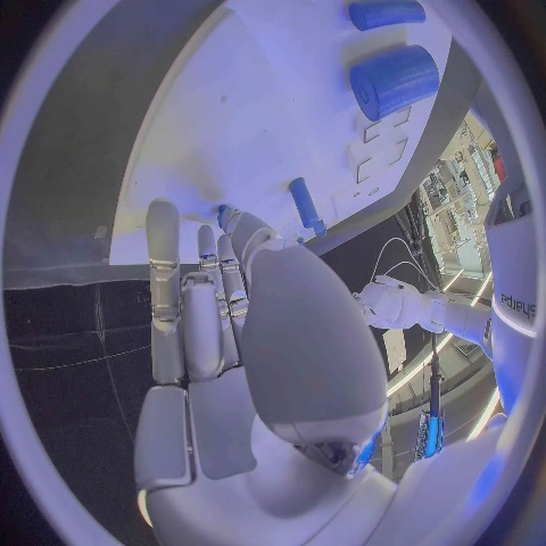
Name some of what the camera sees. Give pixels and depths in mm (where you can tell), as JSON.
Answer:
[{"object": "small blue peg", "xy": [224, 212]}, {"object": "thick cylinder", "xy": [391, 80]}, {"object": "board", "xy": [245, 108], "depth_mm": 71}]

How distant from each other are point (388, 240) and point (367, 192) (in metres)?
0.571

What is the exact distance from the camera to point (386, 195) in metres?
0.292

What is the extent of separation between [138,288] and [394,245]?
1.224 metres

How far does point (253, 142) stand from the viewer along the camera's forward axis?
95 millimetres

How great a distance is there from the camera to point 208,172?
0.103 m

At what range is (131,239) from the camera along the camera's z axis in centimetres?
12.0

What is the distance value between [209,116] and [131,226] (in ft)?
0.352

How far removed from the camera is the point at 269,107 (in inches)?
2.94

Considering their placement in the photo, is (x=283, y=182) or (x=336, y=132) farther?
(x=283, y=182)

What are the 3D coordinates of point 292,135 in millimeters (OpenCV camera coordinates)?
(19, -84, 99)

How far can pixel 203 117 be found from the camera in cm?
6.6

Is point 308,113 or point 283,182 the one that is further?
point 283,182

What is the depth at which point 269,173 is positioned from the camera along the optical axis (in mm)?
129

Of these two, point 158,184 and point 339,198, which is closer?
point 158,184

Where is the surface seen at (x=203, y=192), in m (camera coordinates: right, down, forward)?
(-0.055, -0.055, 0.118)

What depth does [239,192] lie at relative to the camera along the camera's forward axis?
0.137m

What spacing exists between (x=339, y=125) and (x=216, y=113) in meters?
0.098
